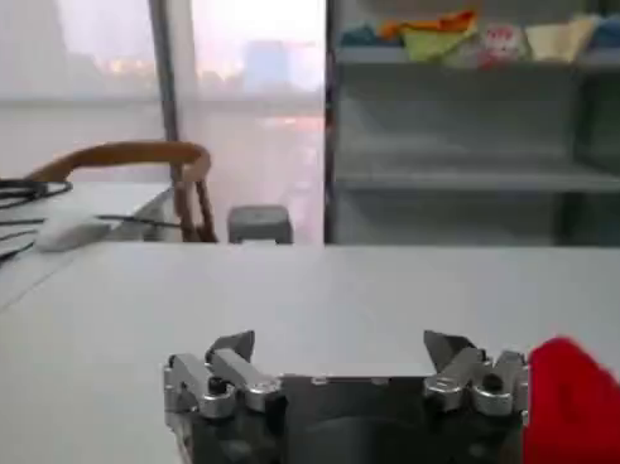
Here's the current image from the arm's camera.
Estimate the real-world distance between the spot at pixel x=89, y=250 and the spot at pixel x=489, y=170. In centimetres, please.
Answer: 118.5 cm
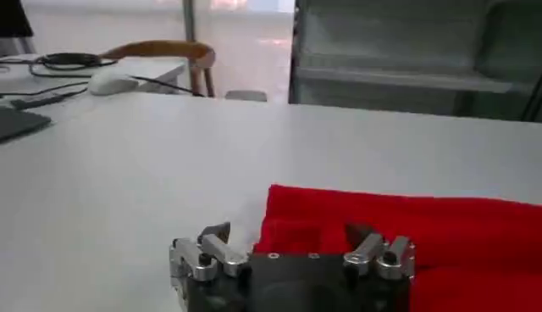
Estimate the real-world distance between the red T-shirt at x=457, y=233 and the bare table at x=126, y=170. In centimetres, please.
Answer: 36.2 cm
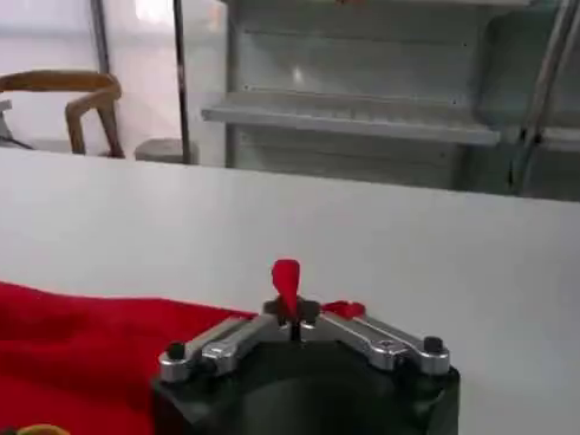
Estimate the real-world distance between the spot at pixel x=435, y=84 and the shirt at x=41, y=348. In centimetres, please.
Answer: 149.0 cm
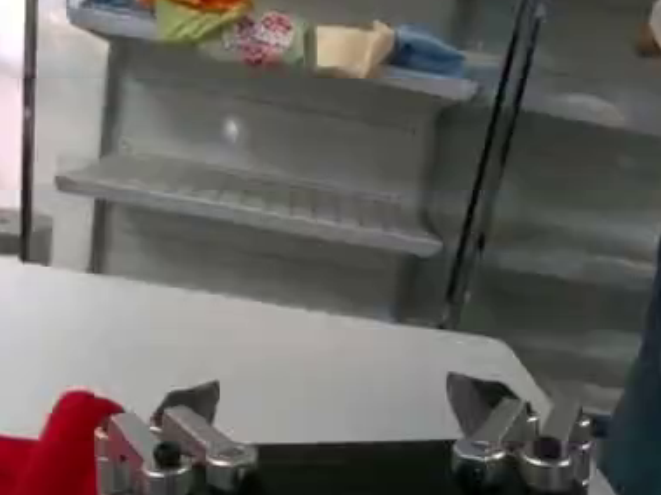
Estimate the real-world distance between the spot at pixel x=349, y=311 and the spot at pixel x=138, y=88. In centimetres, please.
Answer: 88.0 cm
